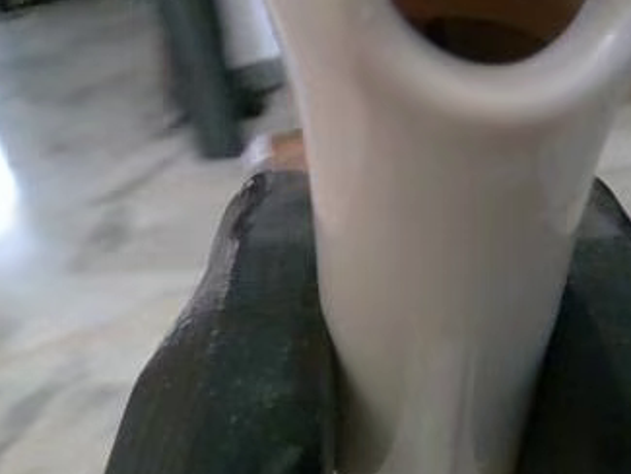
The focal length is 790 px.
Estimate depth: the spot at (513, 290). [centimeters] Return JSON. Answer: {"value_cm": 6.0}
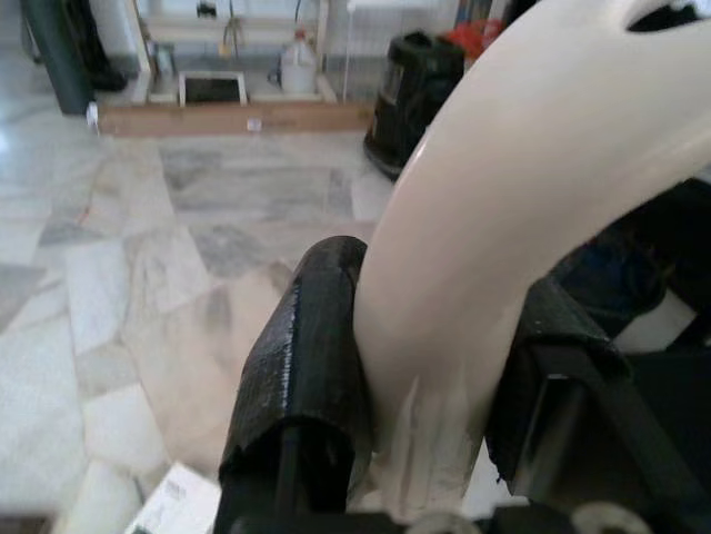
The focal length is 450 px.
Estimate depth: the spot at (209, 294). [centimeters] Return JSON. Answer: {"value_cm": 109.6}
